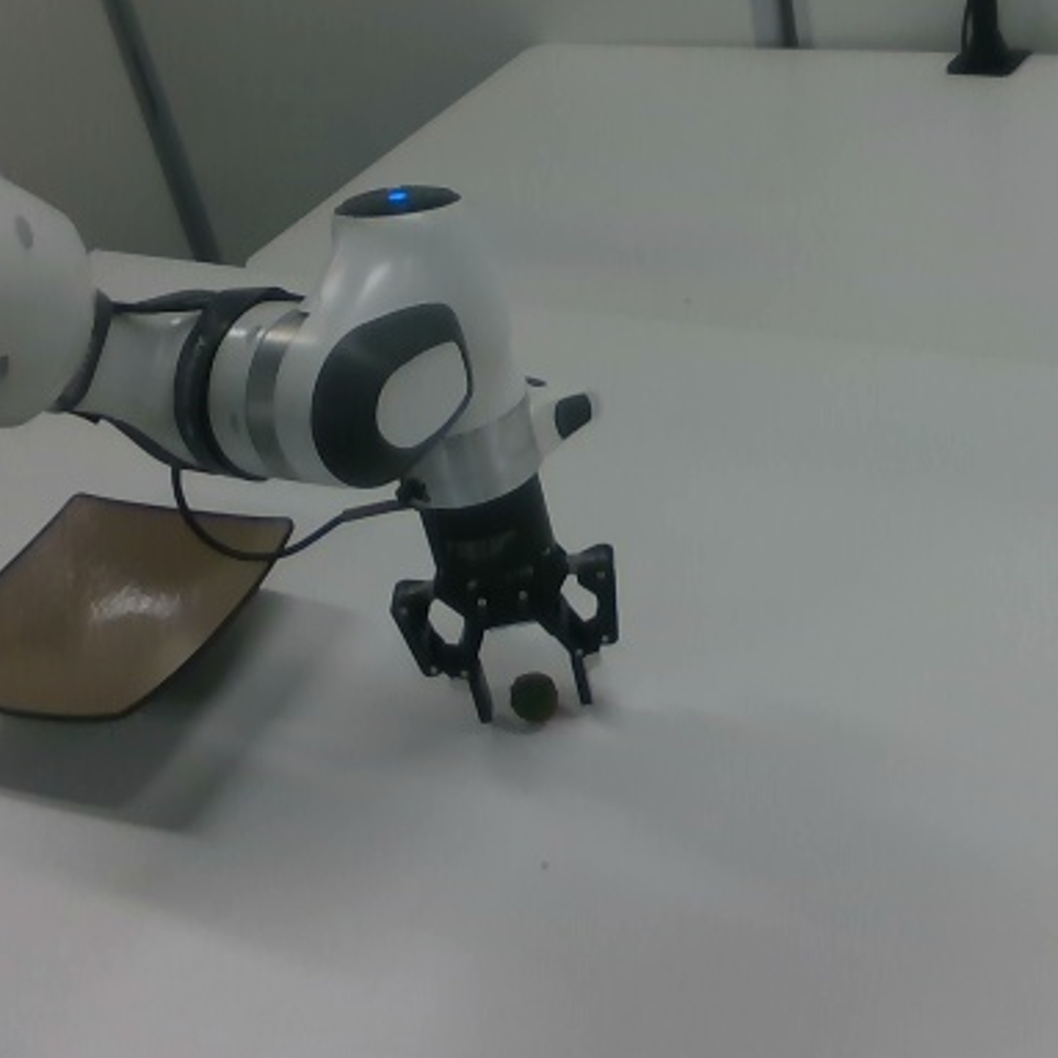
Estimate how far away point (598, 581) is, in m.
1.021
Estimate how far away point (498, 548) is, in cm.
98.0
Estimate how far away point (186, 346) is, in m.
0.882
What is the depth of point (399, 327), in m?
0.861
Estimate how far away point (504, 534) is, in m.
0.979
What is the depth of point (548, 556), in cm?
101.5
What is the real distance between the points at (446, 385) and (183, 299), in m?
0.159
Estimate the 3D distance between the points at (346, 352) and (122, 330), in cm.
11.9
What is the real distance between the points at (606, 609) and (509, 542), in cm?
8.6
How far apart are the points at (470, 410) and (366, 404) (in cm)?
10.5
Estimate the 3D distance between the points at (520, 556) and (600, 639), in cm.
9.0
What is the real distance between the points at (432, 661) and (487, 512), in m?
0.129
